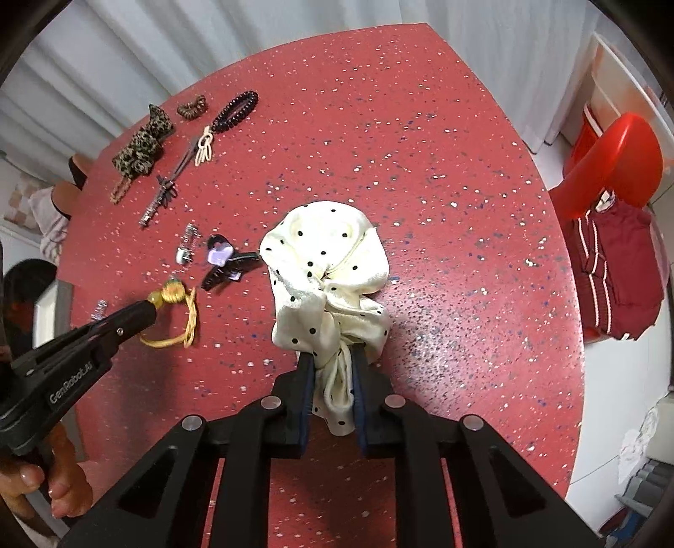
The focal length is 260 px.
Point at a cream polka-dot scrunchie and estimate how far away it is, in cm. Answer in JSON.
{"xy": [324, 256], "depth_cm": 11.7}
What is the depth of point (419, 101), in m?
0.180
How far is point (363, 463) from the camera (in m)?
0.128
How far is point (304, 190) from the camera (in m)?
0.179
